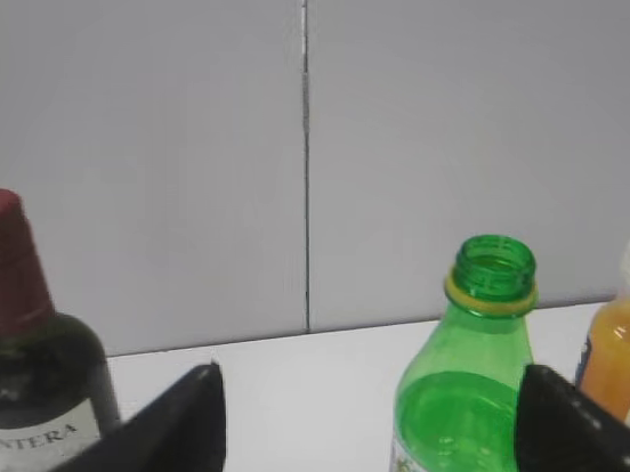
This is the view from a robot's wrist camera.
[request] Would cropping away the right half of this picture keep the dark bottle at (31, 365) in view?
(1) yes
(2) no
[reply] 1
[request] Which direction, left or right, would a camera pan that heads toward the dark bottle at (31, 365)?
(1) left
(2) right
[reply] 1
